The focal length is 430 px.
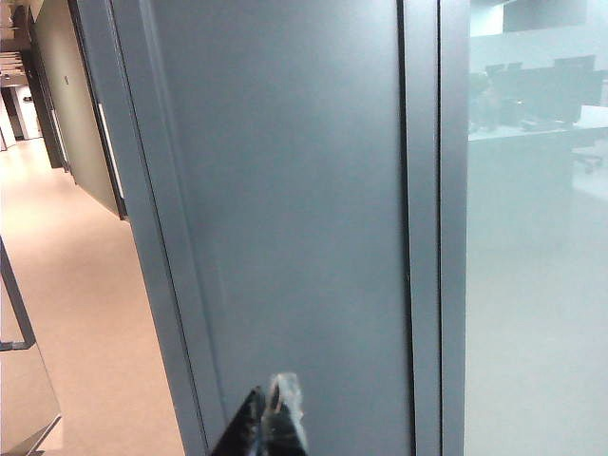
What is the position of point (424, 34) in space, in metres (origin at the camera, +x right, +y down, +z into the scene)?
(0.093, -0.155, 0.351)

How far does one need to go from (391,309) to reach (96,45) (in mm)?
349

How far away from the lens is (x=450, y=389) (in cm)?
44.0

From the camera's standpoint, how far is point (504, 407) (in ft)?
1.626

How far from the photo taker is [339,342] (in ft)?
1.443

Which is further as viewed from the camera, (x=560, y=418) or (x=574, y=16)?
(x=560, y=418)

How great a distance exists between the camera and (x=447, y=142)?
374 millimetres

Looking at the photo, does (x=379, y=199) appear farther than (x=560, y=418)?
No

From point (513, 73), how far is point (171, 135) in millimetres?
307

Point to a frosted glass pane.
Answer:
(532, 286)

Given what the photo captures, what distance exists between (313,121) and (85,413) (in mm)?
1876

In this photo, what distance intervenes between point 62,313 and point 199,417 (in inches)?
102.40

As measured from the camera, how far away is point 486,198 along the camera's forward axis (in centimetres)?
42.1

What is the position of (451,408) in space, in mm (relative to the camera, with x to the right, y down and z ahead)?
(146, 188, 447)

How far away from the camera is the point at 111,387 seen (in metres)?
1.922

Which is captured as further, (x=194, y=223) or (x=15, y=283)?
(x=15, y=283)

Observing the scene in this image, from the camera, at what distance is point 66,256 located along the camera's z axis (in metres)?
3.562

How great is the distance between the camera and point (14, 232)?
4323mm
